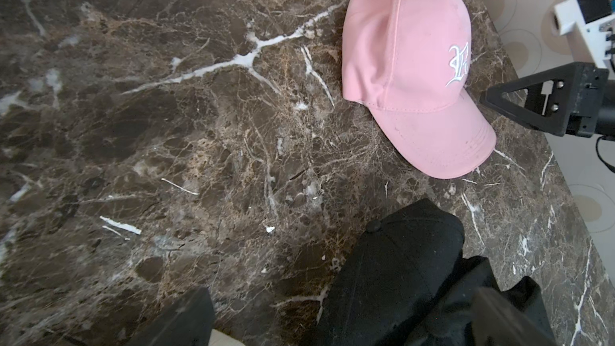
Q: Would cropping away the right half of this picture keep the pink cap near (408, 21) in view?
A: no
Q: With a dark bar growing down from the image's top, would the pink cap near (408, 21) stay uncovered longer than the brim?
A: no
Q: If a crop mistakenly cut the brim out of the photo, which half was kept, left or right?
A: left
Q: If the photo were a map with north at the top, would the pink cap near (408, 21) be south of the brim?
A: no
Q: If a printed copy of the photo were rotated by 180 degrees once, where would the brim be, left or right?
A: left
